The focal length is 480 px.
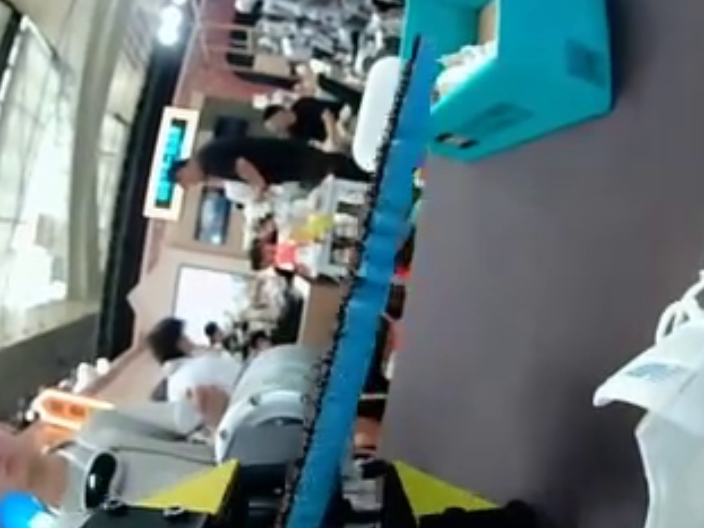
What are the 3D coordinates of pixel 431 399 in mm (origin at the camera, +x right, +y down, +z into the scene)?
(135, 226, 770)

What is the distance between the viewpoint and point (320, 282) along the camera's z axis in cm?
278.4

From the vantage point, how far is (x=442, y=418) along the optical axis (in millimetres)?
715

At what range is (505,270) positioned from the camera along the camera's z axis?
60.4 cm

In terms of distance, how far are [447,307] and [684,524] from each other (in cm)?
59.1

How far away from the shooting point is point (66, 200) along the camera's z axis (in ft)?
18.61

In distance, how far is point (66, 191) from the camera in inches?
222.35

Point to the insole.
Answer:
[354,300]

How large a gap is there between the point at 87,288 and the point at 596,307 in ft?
23.38

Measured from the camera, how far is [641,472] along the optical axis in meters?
0.31

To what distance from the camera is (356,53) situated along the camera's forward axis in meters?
4.04

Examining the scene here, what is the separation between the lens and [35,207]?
5267 mm

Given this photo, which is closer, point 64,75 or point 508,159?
point 508,159

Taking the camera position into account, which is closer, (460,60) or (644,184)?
(644,184)

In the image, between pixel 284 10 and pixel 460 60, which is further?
pixel 284 10

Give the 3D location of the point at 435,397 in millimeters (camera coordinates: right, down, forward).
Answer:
(140, 218, 756)

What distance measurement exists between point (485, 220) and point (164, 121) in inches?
254.24

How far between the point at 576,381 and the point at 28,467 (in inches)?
39.06
